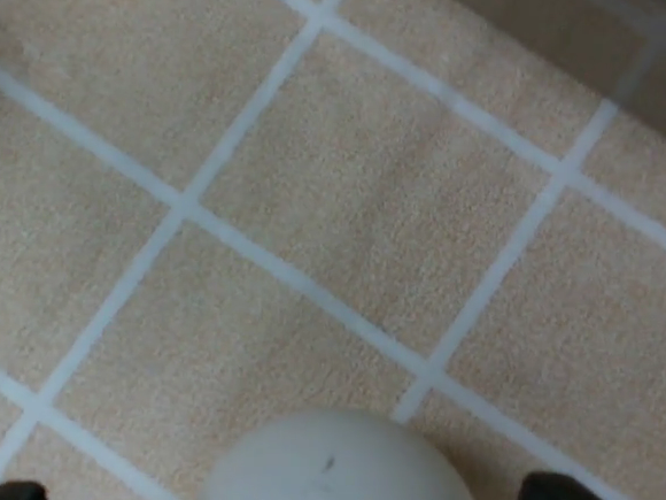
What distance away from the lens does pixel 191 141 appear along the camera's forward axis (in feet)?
0.55

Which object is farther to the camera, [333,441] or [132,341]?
[132,341]

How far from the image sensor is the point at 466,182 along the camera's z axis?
0.560 ft

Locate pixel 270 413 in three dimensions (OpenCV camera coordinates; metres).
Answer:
(-0.010, 0.025, 0.160)

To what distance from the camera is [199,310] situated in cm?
16.3

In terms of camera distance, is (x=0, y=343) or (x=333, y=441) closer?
(x=333, y=441)

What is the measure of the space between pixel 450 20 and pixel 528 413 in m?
0.07

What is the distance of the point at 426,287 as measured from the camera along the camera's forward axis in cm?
16.6

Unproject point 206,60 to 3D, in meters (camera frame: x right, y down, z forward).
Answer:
(-0.021, -0.031, 0.172)

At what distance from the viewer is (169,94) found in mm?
170

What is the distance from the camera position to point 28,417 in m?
0.16

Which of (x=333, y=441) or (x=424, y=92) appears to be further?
(x=424, y=92)

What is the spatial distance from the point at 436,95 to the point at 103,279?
62 mm

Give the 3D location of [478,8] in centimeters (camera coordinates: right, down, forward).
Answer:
(2.4, -4.0, 17.6)

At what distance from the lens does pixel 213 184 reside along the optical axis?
0.549 feet

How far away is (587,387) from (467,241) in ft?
0.10

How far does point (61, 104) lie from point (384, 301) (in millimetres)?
62

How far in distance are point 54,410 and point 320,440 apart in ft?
0.17

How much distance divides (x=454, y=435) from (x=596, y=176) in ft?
0.16

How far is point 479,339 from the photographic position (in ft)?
0.54

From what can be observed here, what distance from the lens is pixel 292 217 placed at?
167 mm
